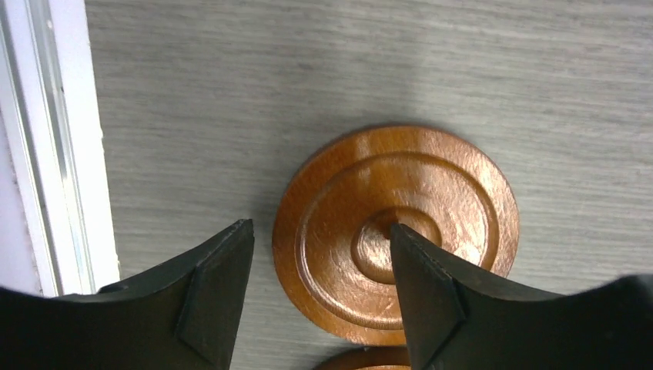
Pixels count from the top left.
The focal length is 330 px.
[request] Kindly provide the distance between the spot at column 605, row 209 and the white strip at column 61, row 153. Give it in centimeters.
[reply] 25 centimeters
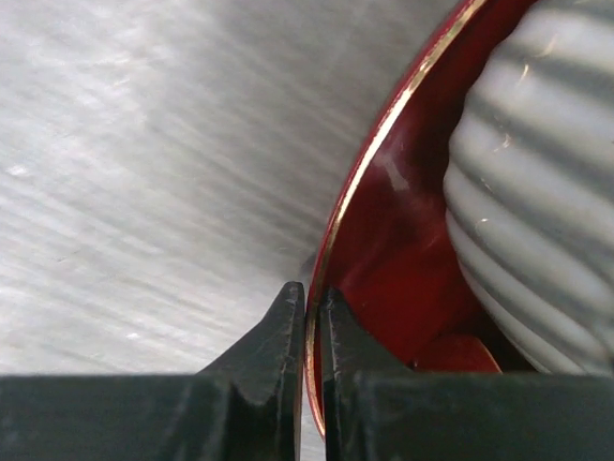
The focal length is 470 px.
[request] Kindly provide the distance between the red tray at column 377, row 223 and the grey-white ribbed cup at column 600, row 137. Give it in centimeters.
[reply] 6 centimeters
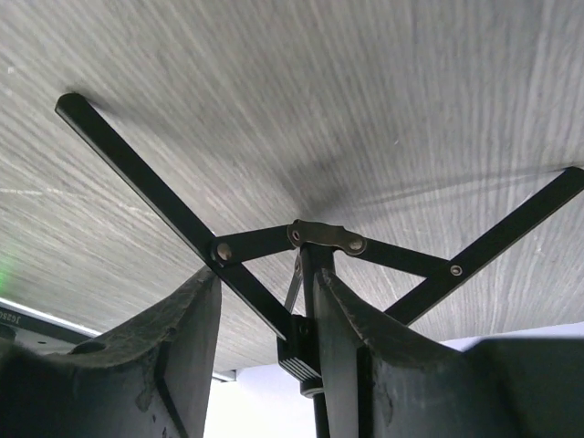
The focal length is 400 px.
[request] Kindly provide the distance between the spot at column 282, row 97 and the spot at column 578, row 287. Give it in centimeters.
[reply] 27 centimeters
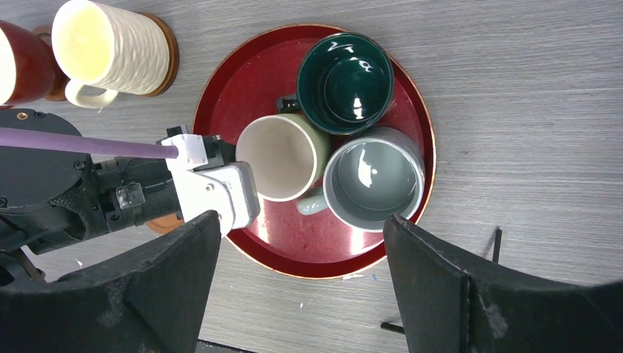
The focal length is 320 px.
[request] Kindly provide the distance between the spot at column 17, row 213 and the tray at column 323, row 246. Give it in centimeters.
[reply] 31 centimeters
